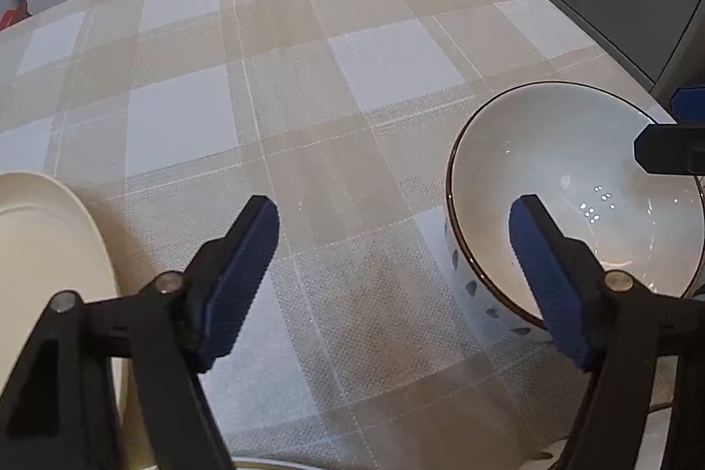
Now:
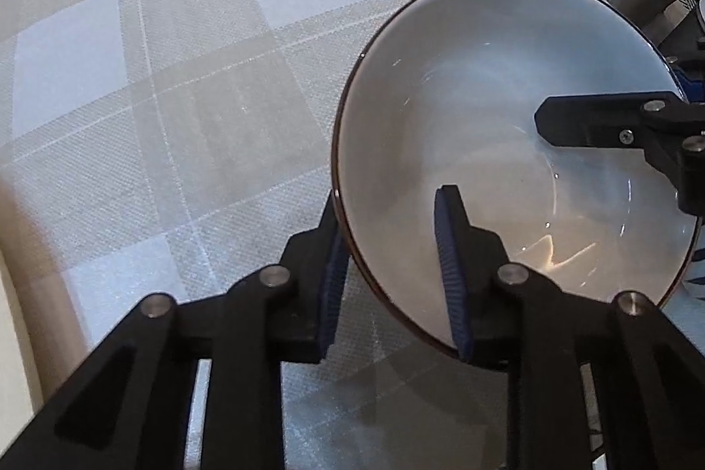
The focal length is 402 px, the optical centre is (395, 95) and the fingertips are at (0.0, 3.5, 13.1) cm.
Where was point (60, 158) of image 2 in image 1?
[172, 197]
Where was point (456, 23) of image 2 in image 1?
[524, 117]
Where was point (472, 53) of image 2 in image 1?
[536, 142]
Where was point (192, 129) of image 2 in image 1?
[295, 186]
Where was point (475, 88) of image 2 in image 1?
[537, 167]
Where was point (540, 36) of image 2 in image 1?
[586, 132]
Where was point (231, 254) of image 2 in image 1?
[323, 281]
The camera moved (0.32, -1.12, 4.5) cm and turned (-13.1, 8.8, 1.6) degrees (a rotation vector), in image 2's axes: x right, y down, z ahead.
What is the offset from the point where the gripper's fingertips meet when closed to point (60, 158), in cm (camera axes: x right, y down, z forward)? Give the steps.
Same point in image 1: (172, 197)
Lens distortion: noticeable, but triangulation still works here
Corrected for the turn = (172, 197) rotated by (13.1, -8.8, -1.6) degrees = (95, 116)
Parallax in y = 116 − 158 = -42 px
Pixels from centre = 116 − 95 = 21 px
Depth = (focal length × move down − pixels from centre × move ahead) ÷ parallax = (402 × (-1.12) − 21 × 4.5) ÷ (-42) = (-450.24 − 94.5) ÷ (-42) = -544.74 ÷ (-42) = 13.0 cm
Right of the camera ≈ -14.8 cm
Down from the camera ≈ 2.8 cm
From the fingertips = (right, down, depth) − fingertips = (-14.8, 2.8, 13.0) − (0.0, 3.5, 13.1) = (-14.8, -0.7, -0.1) cm
Between the fingers? no
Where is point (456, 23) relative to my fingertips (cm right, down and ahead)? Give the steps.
Same point in image 1: (524, 117)
Lens distortion: too large to triangulate
Depth ≈ 13.6 cm
Right of the camera = (x − centre x) × depth ÷ focal length = (456 − 395) × 13.6 ÷ 402 = 2.1 cm
Down from the camera = (y − centre y) × depth ÷ focal length = (23 − 95) × 13.6 ÷ 402 = -2.4 cm
From the fingertips = (right, down, depth) − fingertips = (2.1, -2.4, 13.6) − (0.0, 3.5, 13.1) = (2.1, -5.9, 0.5) cm
Between the fingers? no
